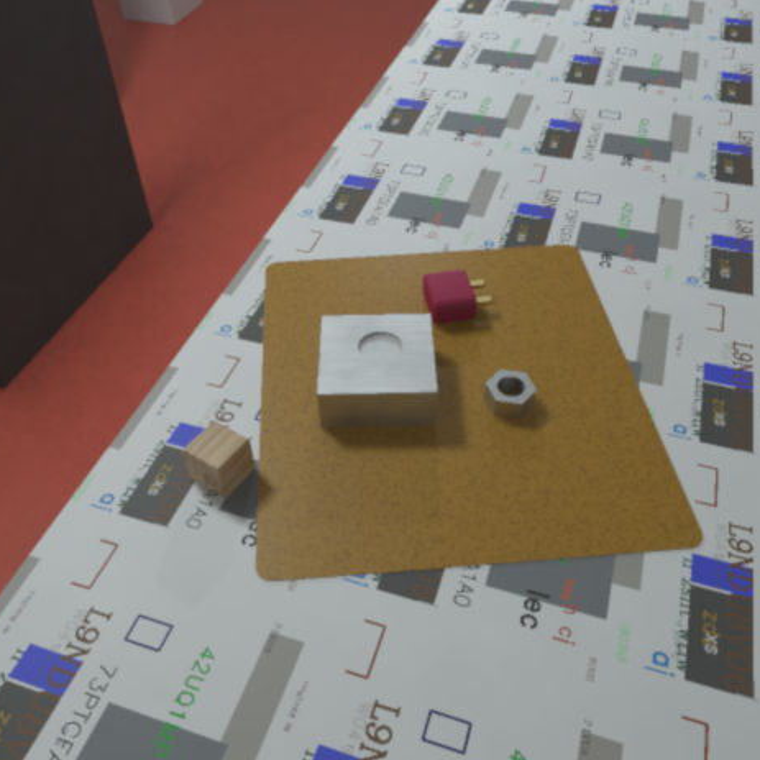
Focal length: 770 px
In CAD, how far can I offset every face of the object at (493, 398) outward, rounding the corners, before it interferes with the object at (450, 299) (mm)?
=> 73
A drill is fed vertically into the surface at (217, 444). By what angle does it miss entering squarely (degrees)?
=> 0
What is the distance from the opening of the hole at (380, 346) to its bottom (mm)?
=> 3
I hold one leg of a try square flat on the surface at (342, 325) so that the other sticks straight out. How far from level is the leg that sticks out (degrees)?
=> 90
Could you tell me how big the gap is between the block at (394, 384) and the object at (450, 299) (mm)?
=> 24
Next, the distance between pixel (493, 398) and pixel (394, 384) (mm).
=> 74
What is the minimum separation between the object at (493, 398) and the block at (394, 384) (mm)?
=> 37
